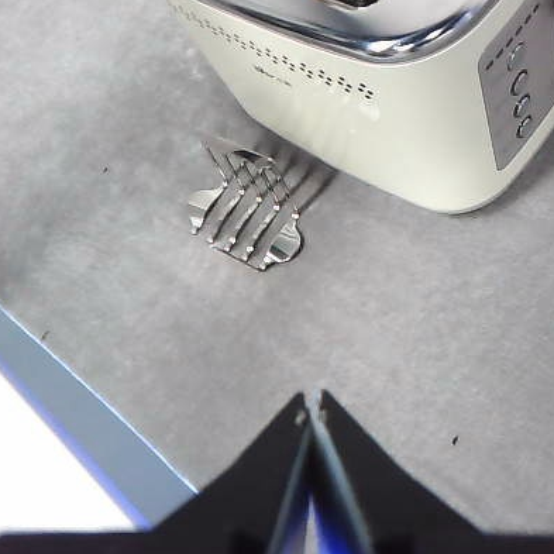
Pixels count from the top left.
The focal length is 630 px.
(1) Determine the lateral and vertical displacement of the end effector required to align it with the toaster in the gripper frame. Use cm. Use signs: + is left and up.
Solution: -5.1, 5.6
(2) Compute the distance along the gripper's forward axis from the finger tips to the toaster. Use cm.
Solution: 21.0
